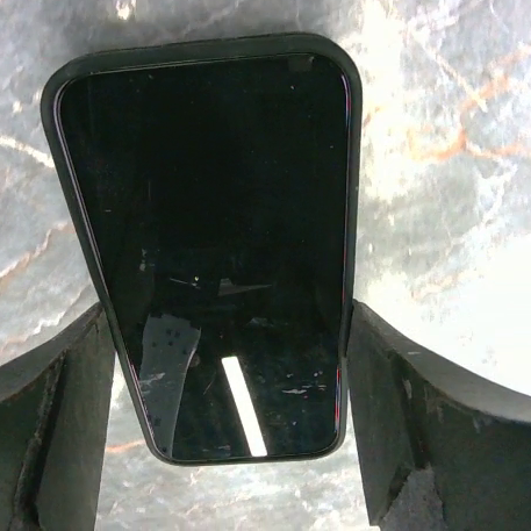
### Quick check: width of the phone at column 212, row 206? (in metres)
0.075 metres

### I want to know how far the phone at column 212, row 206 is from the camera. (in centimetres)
11.9 centimetres

